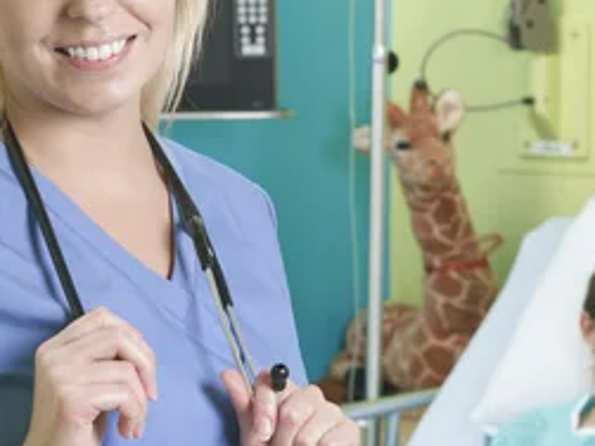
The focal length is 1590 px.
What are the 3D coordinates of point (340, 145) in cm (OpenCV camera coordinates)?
(10, -18, 370)

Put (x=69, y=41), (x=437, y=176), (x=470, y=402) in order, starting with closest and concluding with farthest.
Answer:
(x=69, y=41)
(x=470, y=402)
(x=437, y=176)

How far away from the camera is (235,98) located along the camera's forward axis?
314 cm

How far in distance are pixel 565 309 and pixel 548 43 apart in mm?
969

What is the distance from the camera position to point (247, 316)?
1101mm

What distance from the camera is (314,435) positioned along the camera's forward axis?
3.31 ft

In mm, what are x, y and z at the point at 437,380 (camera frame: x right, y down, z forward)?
(297, 335, 3358)

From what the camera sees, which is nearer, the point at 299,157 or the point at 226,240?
the point at 226,240

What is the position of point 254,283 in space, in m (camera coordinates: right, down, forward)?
(-0.03, 0.04, 1.13)

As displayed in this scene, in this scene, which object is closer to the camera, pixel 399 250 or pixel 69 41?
pixel 69 41

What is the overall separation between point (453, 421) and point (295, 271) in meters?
1.05

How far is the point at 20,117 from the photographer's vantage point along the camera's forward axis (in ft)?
3.39

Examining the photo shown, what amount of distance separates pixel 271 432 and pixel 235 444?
0.11 ft

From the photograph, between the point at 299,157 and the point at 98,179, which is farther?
the point at 299,157

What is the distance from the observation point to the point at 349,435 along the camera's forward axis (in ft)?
3.33

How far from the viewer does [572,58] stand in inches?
132

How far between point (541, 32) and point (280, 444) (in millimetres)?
2468

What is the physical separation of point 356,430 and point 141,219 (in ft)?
0.66

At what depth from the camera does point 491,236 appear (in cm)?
350

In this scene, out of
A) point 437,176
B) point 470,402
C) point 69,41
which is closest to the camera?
point 69,41

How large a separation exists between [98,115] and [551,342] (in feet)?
5.32

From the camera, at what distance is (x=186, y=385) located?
1.00 metres

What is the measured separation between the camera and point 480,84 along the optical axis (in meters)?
3.57
